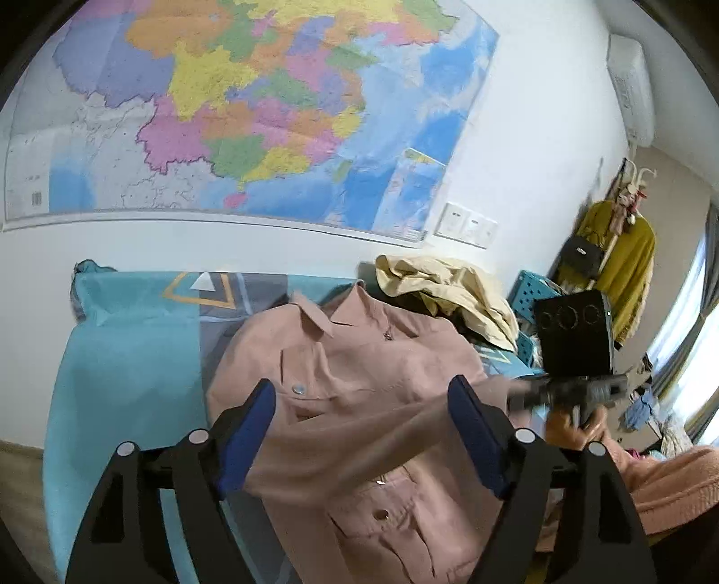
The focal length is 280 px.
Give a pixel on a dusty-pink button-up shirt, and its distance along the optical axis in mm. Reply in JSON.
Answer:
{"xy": [359, 359], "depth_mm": 383}

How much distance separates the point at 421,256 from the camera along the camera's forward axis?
64.0 centimetres

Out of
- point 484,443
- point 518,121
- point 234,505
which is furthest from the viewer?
point 518,121

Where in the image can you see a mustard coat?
(629, 255)

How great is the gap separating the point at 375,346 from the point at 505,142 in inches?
24.37

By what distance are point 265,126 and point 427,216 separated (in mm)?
389

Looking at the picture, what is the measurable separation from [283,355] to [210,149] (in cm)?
32.6

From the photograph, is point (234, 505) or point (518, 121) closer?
point (234, 505)

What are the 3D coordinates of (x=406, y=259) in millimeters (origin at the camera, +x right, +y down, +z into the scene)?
(93, -99, 539)

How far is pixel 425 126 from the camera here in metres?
0.45

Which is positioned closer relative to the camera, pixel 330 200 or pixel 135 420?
pixel 135 420

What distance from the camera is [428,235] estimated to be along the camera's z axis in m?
0.61

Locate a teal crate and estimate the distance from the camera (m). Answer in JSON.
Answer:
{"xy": [534, 292], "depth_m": 0.892}

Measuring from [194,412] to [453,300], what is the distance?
1.554 feet

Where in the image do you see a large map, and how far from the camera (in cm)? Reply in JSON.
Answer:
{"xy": [252, 113], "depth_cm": 31.6}

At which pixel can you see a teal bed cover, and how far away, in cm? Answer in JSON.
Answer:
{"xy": [126, 341], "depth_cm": 29.7}

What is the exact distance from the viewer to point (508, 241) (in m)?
0.78

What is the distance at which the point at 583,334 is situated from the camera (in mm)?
155

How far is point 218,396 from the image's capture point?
0.26 metres

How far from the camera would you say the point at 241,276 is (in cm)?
45.8

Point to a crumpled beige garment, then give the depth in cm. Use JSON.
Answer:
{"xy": [450, 292], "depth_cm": 52.8}

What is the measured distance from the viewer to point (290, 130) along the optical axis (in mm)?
361

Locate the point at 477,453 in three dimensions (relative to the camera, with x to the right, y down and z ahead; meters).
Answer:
(0.041, 0.050, 0.079)
